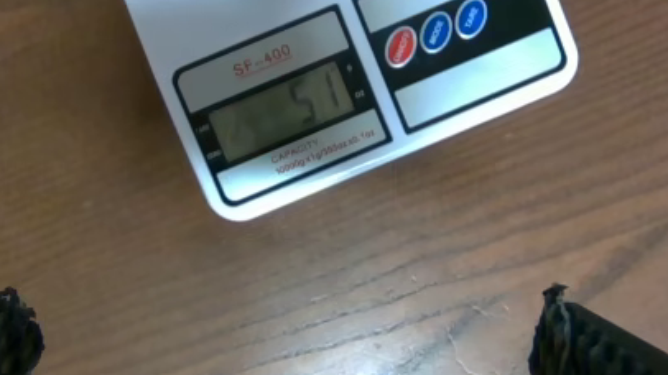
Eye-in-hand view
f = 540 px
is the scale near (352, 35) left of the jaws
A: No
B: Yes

A

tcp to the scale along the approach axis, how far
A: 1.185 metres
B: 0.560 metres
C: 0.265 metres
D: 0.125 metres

D

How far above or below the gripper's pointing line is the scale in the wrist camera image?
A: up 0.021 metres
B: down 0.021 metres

A

